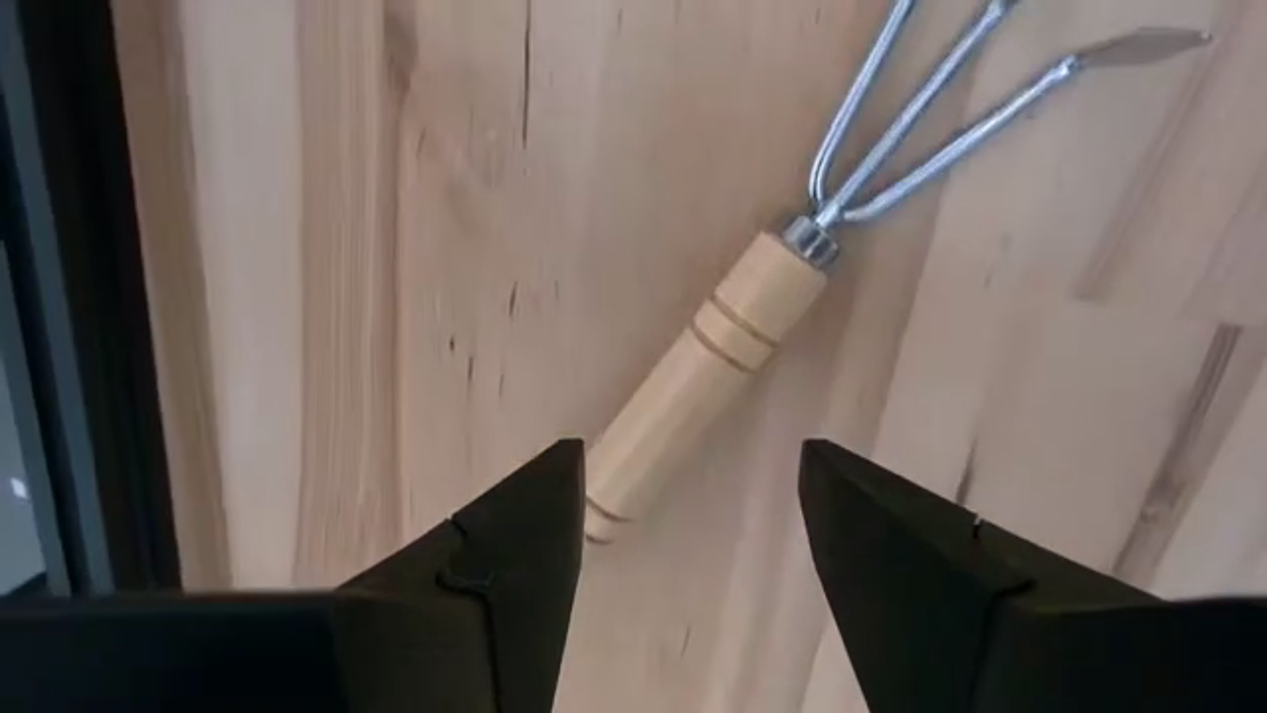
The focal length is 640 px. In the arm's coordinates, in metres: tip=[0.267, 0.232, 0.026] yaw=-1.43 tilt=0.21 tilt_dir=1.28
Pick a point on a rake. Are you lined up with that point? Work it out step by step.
Rake: pixel (733, 347)
Going straight down, the gripper lands at: (712, 419)
Error right in the image ≈ 0.004 m
Error up in the image ≈ 0.017 m
Image right, in the arm's axes = (cos(yaw), sin(yaw)) = (cos(-1.43), sin(-1.43)) = (0.140, -0.990)
Image up, in the arm's axes = (-sin(yaw), cos(yaw)) = (0.990, 0.140)
Move = error right × image right + error up × image up = 0.004 × (0.140, -0.990) + 0.017 × (0.990, 0.140) = (0.017, -0.002) m
New position = tip + move = (0.267, 0.232) + (0.017, -0.002) = (0.284, 0.230) m
Distance to move = √(0.017² + (-0.002)²) = 0.017 m
Lined up (within 0.02 m)? 0.017 < 0.02, so yes
